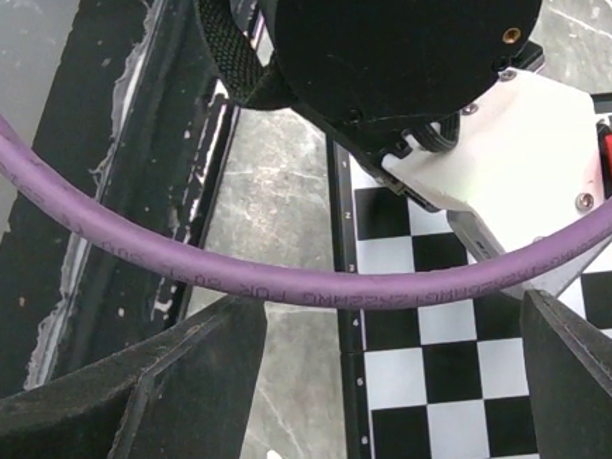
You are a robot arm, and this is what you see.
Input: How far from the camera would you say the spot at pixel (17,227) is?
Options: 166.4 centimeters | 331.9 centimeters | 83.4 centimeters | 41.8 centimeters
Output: 41.8 centimeters
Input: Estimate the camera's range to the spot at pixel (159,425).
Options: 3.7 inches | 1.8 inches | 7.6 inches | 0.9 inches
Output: 3.7 inches
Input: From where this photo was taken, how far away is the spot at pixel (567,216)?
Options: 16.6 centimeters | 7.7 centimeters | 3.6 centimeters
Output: 16.6 centimeters
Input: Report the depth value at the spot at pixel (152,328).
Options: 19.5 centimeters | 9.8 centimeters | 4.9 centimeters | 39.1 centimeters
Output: 39.1 centimeters
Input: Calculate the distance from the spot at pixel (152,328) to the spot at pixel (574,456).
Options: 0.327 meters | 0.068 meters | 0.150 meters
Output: 0.327 meters
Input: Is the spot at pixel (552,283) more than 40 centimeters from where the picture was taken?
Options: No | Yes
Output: No
